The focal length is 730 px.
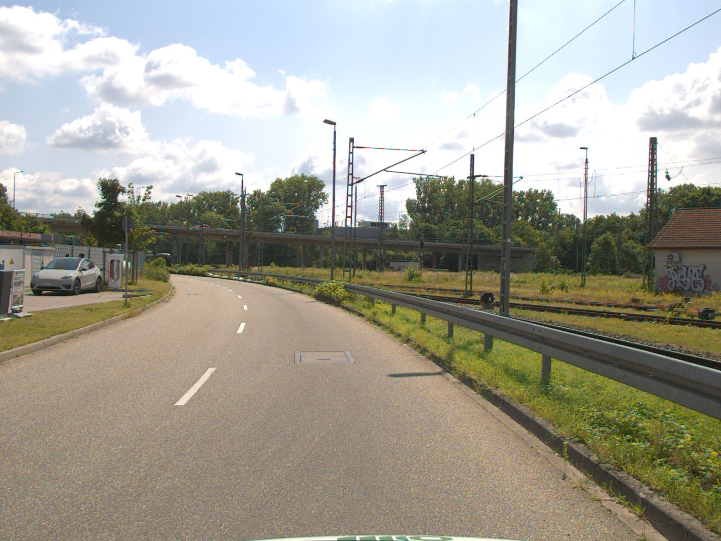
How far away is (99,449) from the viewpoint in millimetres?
6163

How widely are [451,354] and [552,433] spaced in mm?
4714

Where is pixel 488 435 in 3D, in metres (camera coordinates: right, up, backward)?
(1.19, -1.45, -6.74)

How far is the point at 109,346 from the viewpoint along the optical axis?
14391 mm

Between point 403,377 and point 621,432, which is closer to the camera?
point 621,432

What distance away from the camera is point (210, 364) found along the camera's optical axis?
38.3 feet

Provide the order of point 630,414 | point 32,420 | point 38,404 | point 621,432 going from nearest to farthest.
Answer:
point 621,432 < point 630,414 < point 32,420 < point 38,404

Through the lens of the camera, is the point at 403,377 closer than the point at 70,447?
No

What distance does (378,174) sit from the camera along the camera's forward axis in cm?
3600

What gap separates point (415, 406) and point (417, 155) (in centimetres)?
2903

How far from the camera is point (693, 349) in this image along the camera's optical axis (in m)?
16.7

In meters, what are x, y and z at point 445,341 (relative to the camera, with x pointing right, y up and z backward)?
(1.48, -1.17, -12.67)

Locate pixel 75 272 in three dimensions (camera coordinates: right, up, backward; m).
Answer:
(-12.99, -0.10, -33.14)

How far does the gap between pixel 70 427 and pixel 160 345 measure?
7469 millimetres

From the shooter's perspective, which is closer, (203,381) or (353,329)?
(203,381)

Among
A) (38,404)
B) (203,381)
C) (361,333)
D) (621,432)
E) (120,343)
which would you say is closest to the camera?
(621,432)

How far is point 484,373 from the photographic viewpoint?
9424 millimetres

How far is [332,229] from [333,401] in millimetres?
37844

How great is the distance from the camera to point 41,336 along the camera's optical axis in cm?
1487

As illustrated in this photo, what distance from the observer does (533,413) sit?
7100 millimetres

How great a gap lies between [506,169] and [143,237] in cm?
3308

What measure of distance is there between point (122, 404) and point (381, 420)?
3.04m

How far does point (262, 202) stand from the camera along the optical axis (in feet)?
218
